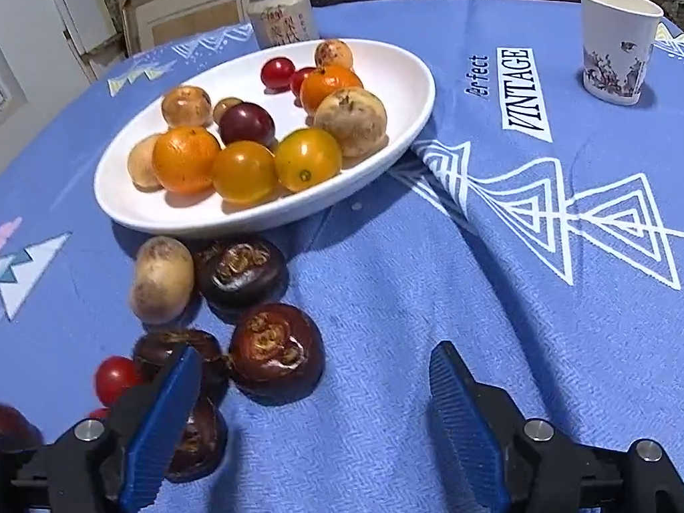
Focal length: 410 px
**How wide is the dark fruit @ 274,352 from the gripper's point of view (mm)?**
Roughly 39 millimeters.

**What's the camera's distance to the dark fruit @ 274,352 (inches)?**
The camera is 6.3 inches from the dark fruit @ 274,352.

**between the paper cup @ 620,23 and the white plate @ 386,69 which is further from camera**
The white plate is the farther one.

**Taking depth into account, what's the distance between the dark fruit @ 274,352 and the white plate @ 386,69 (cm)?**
~24.4 centimeters

